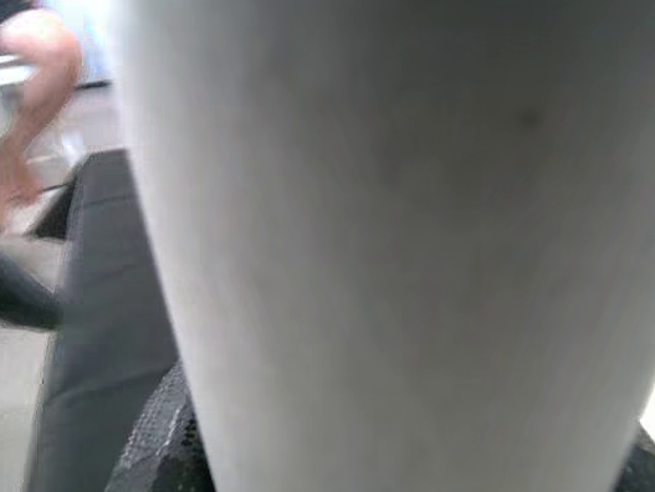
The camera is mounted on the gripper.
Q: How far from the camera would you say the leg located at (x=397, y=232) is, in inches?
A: About 1.8 inches.
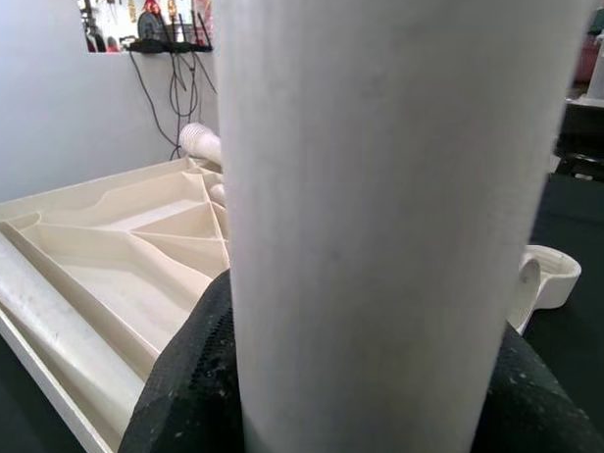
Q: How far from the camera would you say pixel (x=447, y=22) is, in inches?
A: About 1.6 inches.
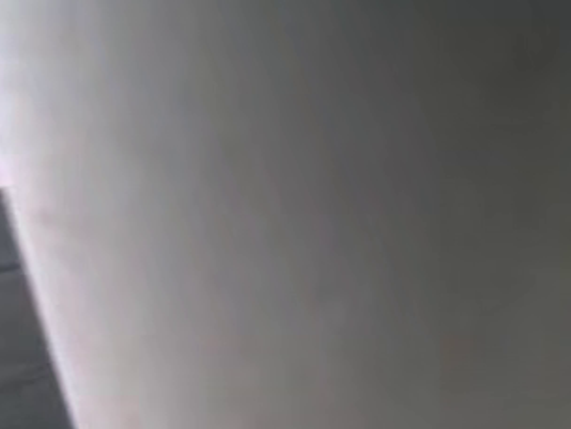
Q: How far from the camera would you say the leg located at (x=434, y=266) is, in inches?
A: About 1.7 inches.
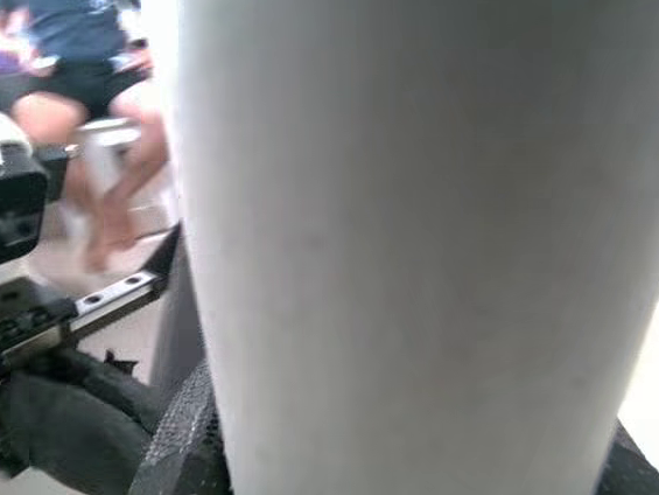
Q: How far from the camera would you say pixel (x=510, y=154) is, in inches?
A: About 1.6 inches.
